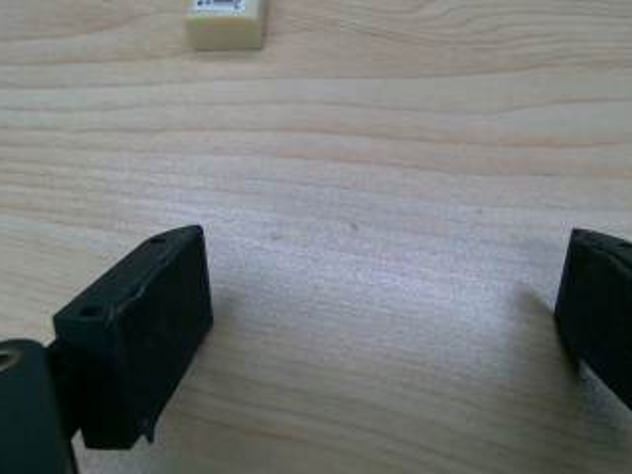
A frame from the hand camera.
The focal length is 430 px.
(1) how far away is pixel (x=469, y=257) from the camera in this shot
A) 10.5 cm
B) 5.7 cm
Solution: A
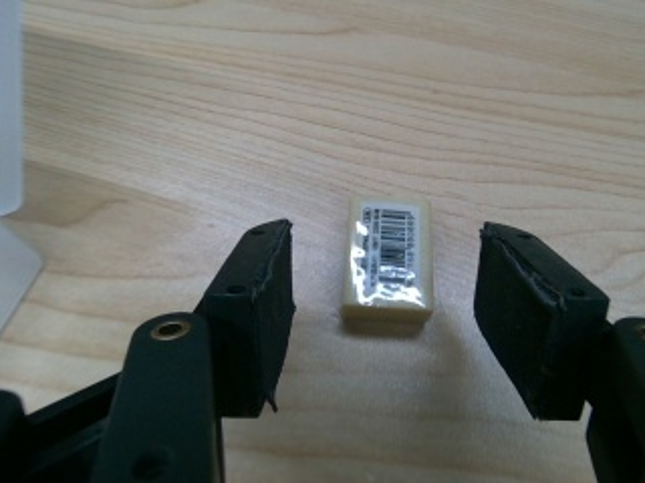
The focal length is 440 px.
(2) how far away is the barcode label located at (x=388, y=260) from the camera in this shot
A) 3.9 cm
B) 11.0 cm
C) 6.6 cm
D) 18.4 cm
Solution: B
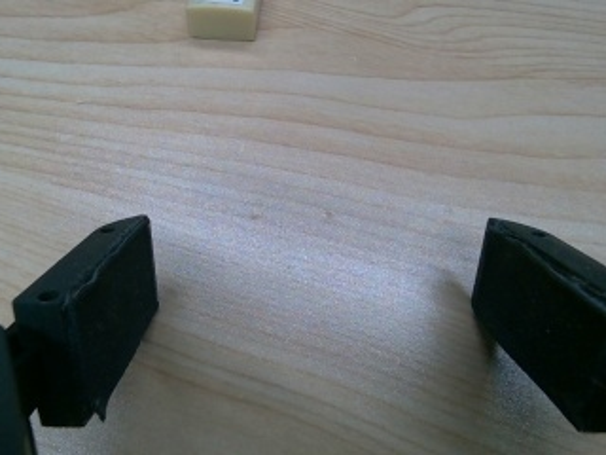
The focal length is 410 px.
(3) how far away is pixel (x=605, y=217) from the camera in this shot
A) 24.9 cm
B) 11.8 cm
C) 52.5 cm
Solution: B
